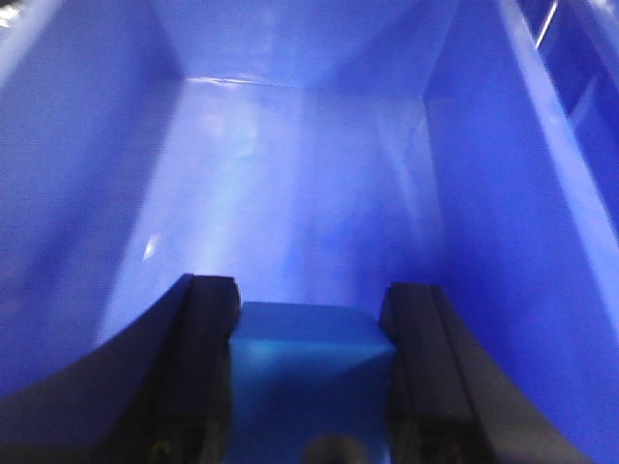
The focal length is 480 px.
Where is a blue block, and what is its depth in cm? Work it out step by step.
Location: (312, 364)
Edges: (232, 382), (387, 388)
Size in the image = sqrt((387 - 232)^2 + (388 - 382)^2) = 155 px
Actual size: about 3.0 cm
Depth = focal length * actual size / size in the image = 480 * 3.0 / 155 = 9.3 cm
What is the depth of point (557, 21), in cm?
43.8
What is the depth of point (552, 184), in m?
0.270
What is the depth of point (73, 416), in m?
0.062
